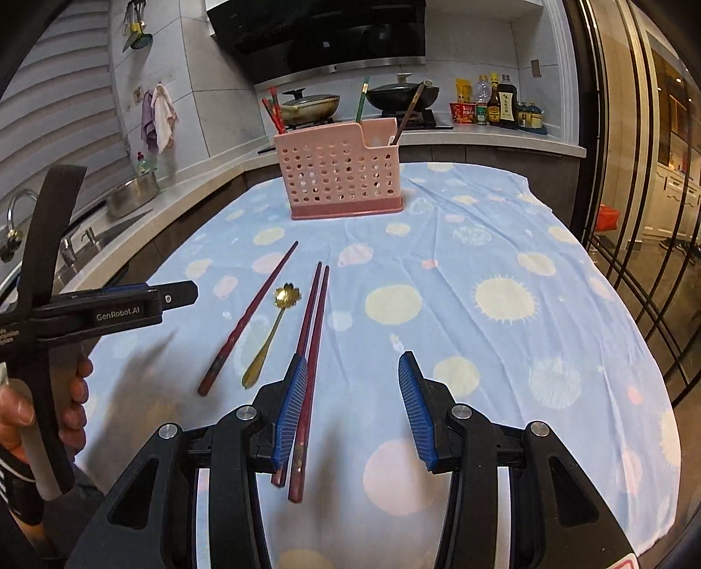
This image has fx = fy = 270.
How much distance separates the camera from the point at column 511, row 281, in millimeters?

244

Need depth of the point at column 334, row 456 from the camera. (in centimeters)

15

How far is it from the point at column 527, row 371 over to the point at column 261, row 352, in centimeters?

22

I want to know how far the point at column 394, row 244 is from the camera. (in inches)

13

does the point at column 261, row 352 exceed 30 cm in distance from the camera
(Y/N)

N

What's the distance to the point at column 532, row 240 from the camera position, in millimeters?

300

